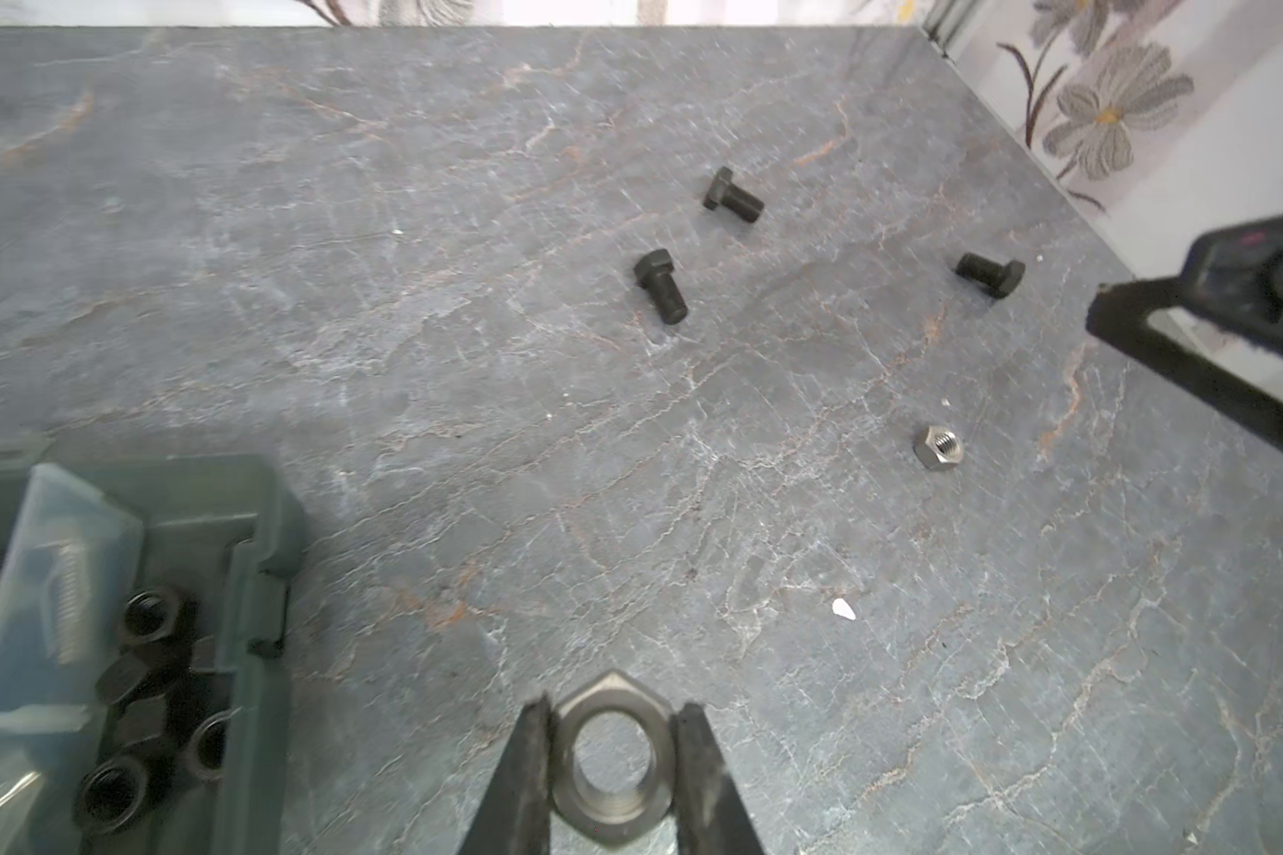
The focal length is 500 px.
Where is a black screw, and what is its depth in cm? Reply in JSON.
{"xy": [723, 194], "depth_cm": 35.0}
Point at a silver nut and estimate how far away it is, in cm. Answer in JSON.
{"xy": [613, 819], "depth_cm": 9.6}
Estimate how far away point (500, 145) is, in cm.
35.1
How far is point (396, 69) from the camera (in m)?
0.36
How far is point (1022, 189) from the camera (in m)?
0.46
